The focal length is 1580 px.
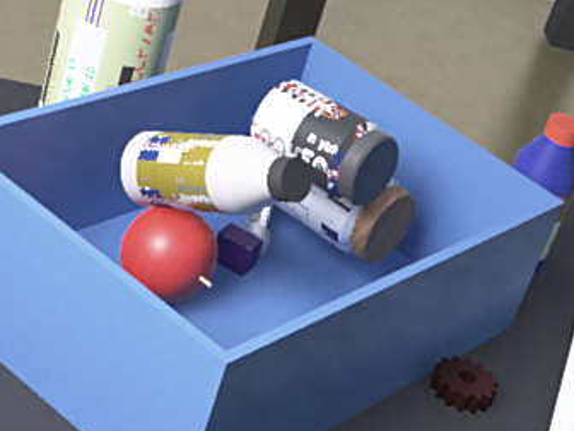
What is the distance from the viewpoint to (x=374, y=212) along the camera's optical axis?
1164mm

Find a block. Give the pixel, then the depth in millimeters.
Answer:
(238, 248), 1176 millimeters

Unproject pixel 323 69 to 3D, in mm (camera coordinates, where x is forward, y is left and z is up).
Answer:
(1282, -30, 118)

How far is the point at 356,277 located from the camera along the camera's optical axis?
4.028 feet

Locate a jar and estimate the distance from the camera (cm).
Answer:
[327,142], 112.4 cm

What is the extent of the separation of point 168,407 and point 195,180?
17.5cm

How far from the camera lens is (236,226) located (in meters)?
1.192

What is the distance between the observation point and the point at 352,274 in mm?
1231

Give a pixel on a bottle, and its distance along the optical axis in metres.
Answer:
(210,173), 1.036 metres

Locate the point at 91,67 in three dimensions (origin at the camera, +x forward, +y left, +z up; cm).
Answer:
(119.3, 14.6, 11.1)

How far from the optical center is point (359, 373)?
1.054 meters

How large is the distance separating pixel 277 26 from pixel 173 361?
6.066 feet

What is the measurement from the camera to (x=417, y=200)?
49.33 inches

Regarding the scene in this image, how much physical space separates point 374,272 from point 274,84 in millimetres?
173

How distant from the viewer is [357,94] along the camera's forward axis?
49.82 inches

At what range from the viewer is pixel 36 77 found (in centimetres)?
271.4
